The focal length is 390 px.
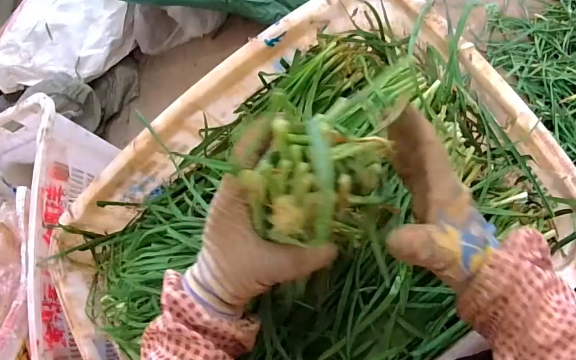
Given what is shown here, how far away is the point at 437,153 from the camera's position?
0.923 feet

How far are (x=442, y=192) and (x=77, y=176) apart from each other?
0.741 m

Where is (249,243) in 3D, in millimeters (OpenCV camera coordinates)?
(-27, 43, 268)

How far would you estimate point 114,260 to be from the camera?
61.2 cm

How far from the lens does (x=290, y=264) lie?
0.261 meters

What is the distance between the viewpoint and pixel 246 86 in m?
0.563

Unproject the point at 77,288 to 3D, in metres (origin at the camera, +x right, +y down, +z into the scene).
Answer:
(-0.349, 0.164, 0.557)

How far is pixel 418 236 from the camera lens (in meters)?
0.229

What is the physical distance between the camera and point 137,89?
1070 mm

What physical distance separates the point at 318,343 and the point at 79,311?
0.382m

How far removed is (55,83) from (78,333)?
0.771 meters

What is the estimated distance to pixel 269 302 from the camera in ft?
1.056

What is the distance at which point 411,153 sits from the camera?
301mm

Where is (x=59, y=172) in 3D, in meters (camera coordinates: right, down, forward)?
(-0.469, -0.028, 0.705)

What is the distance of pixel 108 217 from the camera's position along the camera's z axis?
60.5 cm
